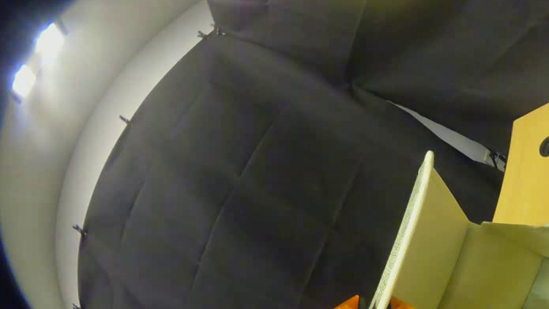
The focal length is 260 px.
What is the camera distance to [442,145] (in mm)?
816

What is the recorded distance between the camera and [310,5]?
702mm

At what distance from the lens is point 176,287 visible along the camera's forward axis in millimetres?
838

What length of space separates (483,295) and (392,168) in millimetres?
682

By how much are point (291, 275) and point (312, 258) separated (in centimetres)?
10.2

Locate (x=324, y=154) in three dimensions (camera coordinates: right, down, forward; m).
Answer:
(0.173, 0.000, 0.898)

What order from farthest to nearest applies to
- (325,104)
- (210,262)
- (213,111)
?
(213,111) > (325,104) > (210,262)

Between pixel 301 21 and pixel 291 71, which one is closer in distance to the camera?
pixel 301 21

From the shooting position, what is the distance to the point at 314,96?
964 millimetres

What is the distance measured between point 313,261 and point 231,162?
1.612ft

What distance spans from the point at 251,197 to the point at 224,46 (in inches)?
33.63

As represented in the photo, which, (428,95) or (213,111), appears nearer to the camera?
(428,95)

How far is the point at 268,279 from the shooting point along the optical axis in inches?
30.97

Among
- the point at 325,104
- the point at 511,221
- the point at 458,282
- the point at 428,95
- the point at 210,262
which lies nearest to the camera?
the point at 458,282

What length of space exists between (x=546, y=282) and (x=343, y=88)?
93.7 cm

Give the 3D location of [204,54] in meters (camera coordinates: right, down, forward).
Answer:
(-0.400, -0.568, 1.198)

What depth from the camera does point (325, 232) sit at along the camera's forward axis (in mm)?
809

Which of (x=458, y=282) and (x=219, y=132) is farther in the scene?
(x=219, y=132)

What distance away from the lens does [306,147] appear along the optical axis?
92.0cm

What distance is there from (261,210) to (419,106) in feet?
2.277

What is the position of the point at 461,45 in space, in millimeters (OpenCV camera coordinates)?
(416, -343, 472)

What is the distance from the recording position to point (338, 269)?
0.759m

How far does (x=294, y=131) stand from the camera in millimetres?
951
